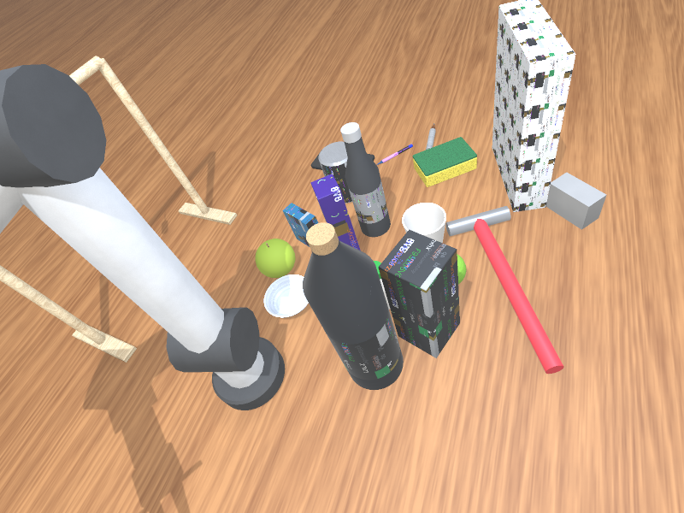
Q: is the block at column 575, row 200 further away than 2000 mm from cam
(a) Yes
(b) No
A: b
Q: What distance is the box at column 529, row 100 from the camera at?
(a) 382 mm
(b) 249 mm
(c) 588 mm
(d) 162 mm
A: c
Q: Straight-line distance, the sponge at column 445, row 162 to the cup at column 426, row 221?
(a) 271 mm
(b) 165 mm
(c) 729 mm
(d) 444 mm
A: b
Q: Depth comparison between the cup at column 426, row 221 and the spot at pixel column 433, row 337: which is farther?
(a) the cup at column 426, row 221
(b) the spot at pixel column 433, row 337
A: a
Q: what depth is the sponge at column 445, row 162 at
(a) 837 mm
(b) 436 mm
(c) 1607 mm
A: a
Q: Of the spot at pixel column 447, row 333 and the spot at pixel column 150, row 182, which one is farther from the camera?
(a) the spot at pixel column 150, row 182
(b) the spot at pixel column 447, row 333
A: a
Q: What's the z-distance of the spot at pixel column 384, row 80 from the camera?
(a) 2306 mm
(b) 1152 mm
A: b
